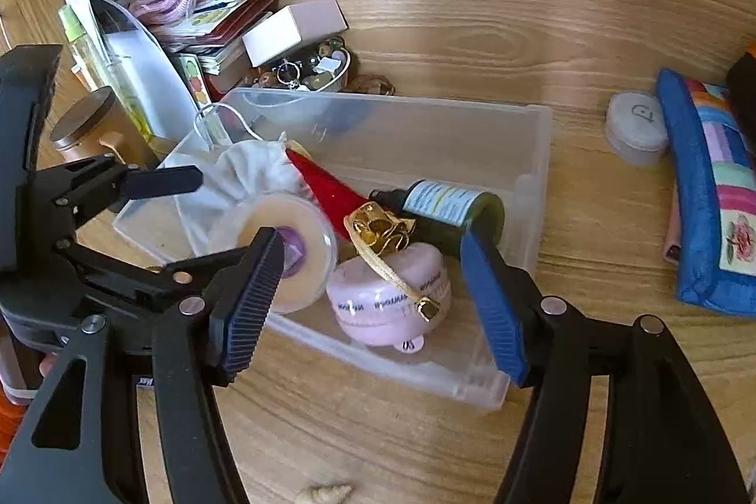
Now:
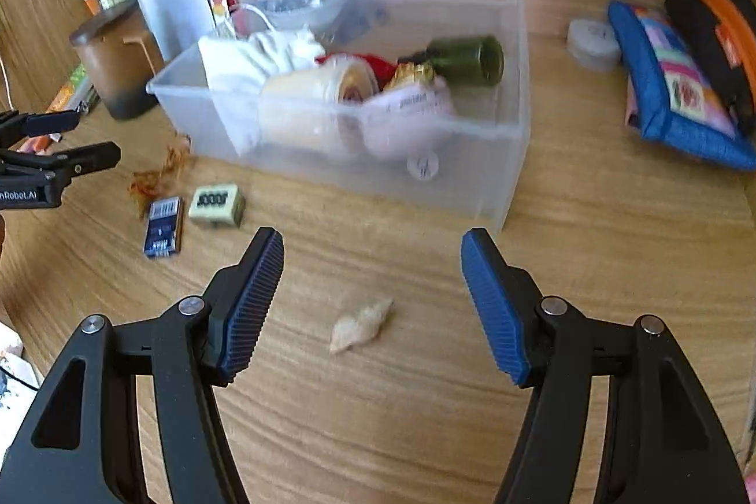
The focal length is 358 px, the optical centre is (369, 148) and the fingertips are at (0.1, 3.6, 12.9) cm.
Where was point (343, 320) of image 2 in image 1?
[303, 498]
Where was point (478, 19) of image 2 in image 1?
[491, 129]
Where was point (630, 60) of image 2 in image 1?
[680, 171]
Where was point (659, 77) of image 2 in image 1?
[712, 213]
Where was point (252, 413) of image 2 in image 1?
out of view
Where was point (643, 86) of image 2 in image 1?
[690, 229]
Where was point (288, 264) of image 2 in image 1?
[260, 425]
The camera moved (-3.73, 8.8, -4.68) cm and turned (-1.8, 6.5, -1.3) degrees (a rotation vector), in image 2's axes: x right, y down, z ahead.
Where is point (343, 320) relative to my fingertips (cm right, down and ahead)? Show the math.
Match in image 1: (303, 498)
Lens distortion: too large to triangulate
Depth by eye ≈ 16.1 cm
Right of the camera ≈ -1.3 cm
Down from the camera ≈ 8.4 cm
From the fingertips = (right, down, depth) - fingertips = (-1.3, 8.4, 16.1) - (0.1, 3.6, 12.9) = (-1.4, 4.8, 3.2) cm
Is that point where the fingertips would close? no
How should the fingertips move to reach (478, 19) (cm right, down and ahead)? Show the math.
Match in image 1: (491, 129)
Lens distortion: too large to triangulate
Depth by eye ≈ 27.0 cm
Right of the camera ≈ 8.9 cm
Down from the camera ≈ -10.6 cm
From the fingertips = (right, down, depth) - fingertips = (8.9, -10.6, 27.0) - (0.1, 3.6, 12.9) = (8.8, -14.2, 14.1) cm
Is that point where the fingertips would close? no
